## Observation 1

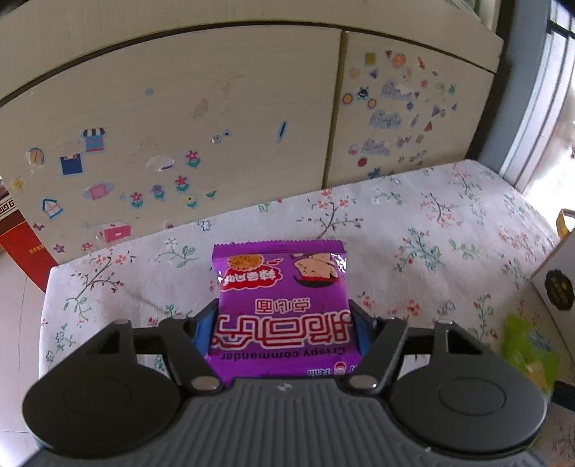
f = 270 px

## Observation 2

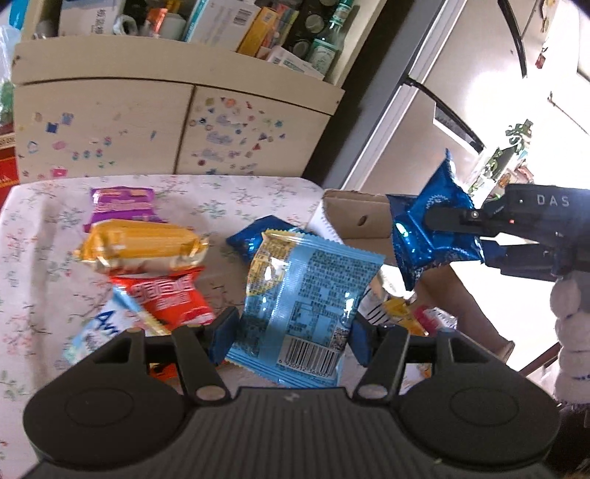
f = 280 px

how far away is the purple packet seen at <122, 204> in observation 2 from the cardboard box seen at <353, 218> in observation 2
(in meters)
0.295 m
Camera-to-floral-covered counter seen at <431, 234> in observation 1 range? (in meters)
0.205 m
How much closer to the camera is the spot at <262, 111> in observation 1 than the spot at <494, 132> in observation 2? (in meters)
0.505 m
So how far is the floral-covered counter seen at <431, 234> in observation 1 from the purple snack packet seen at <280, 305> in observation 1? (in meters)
0.156 m
